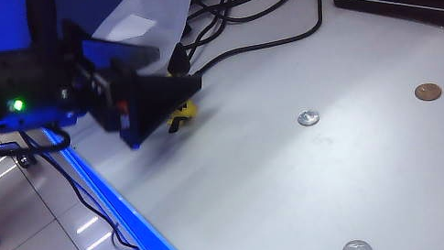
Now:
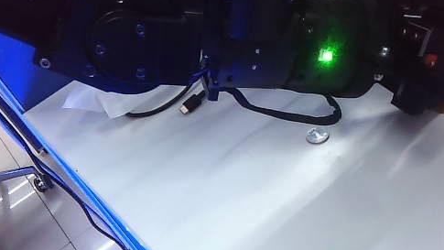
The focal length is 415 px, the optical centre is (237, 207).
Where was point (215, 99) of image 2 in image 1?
moved
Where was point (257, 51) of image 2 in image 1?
moved
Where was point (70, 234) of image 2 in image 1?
[56, 211]
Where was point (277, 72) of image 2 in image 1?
moved
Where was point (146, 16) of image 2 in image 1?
moved
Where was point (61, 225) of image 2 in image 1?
[46, 202]
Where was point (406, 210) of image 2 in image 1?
[389, 188]
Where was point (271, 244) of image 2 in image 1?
[265, 220]
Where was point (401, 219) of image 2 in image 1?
[384, 196]
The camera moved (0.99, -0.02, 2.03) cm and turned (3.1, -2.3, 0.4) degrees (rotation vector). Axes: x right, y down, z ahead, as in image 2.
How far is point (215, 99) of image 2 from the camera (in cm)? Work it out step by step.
Match in image 1: it moved, so can't triangulate
Depth by eye ≈ 26.4 cm
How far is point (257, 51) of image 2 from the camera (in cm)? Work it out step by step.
Match in image 1: it moved, so can't triangulate
Depth by eye ≈ 23.9 cm
